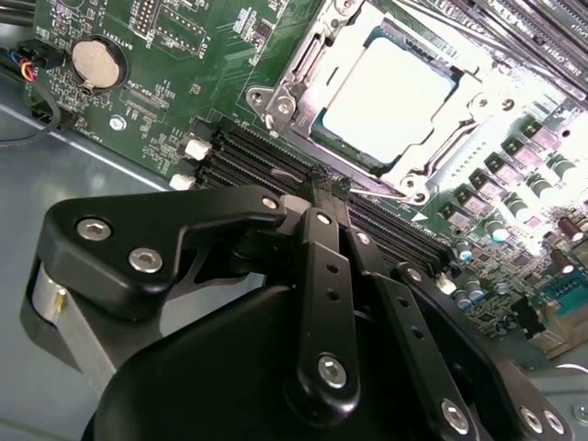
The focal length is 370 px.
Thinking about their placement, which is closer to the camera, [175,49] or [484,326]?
[175,49]

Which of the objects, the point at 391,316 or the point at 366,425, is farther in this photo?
the point at 391,316

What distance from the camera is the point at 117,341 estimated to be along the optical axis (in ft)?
0.216

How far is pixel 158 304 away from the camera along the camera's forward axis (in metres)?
0.072

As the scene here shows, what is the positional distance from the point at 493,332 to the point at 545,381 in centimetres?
5.4

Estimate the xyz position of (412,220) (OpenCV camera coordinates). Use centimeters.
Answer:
(6.3, 0.1, 19.3)

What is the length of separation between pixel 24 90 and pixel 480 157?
0.732 feet

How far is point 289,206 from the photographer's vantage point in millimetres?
129

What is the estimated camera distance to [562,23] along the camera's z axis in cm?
13.7

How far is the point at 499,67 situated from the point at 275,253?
120 millimetres

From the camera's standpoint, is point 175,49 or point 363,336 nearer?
point 363,336

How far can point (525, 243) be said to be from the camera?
0.196m

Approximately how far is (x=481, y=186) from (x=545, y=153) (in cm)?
3.1

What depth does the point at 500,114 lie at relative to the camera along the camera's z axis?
158 mm

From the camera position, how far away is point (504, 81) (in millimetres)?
150

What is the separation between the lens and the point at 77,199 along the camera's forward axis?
78mm

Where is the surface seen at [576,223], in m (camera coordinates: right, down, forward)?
(0.146, 0.003, 0.185)

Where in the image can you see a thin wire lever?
[381,192]
